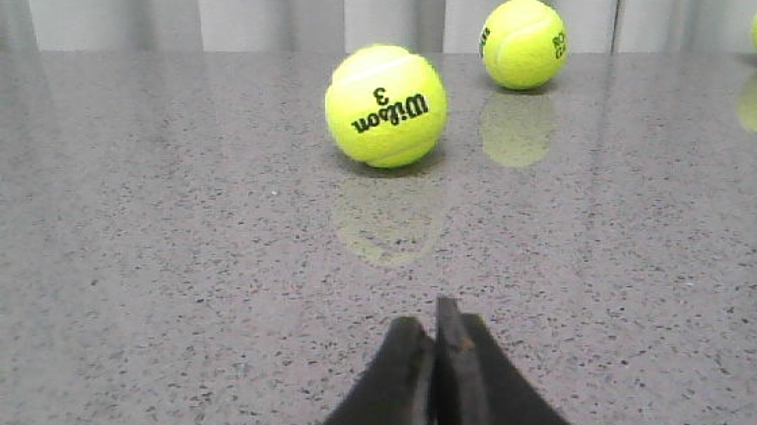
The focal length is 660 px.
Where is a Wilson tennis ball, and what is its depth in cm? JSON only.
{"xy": [385, 100], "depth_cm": 35.9}
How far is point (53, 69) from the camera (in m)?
0.61
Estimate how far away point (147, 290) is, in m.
0.28
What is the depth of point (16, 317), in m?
0.26
